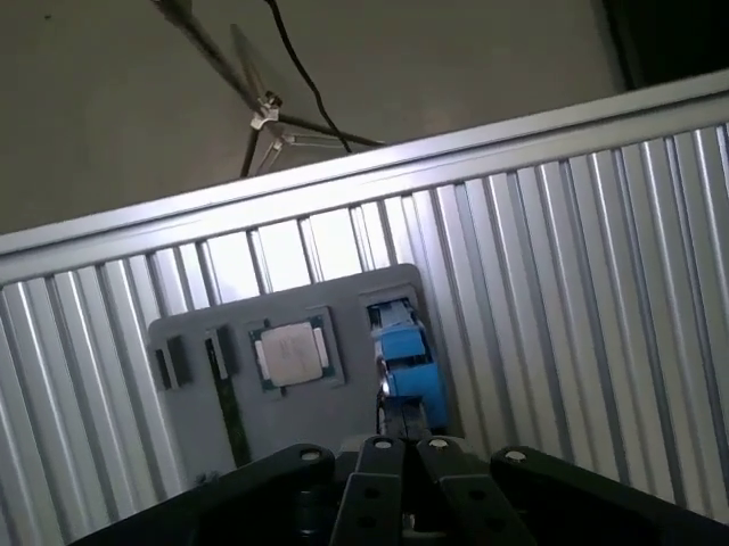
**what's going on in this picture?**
A wrist camera looks past a black gripper at a grey tray of parts lying on a ridged silver metal surface, with a metal stand and cable on the floor beyond.

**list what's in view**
gripper, grey tray, square chip, blue parts, ribbed metal surface, metal stand, black cable

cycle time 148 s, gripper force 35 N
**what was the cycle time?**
148 s

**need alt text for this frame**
A dark gripper reaches toward a grey tray holding a CPU-like chip and blue parts on a ribbed metal surface.

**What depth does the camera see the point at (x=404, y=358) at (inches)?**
That's 6.9 inches.

